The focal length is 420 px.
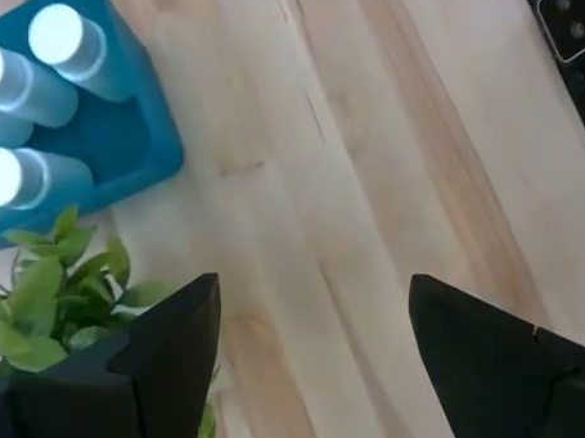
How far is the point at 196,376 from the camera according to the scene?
8.3 cm

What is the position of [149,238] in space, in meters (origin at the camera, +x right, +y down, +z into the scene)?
(-0.107, 0.014, 0.308)

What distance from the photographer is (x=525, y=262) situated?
0.28m

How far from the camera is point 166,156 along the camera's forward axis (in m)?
0.27

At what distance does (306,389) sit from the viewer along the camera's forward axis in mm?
291

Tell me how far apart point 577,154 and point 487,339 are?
0.26m

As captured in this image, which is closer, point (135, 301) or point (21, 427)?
point (21, 427)

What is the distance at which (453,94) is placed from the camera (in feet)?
0.93

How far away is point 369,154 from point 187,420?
0.781 feet

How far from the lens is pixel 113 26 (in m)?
0.24

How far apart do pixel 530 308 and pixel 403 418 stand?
111mm

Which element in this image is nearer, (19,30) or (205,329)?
(205,329)

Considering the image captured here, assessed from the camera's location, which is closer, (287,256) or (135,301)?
(135,301)

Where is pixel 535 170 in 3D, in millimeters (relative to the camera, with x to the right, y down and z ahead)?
(159, -32, 276)

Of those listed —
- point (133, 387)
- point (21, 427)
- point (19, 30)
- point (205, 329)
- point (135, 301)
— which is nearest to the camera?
point (21, 427)

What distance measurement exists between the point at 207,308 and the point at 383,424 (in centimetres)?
24.4

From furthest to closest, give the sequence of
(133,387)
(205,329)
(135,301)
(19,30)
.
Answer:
(19,30)
(135,301)
(205,329)
(133,387)

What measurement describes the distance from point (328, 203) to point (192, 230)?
3.98 inches

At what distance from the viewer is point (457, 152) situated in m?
0.28

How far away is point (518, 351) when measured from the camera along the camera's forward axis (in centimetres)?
6.7

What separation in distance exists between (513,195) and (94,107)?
31.0 centimetres

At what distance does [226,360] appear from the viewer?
0.979 ft

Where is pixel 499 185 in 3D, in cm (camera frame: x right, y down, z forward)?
(13.7, -2.2, 27.9)
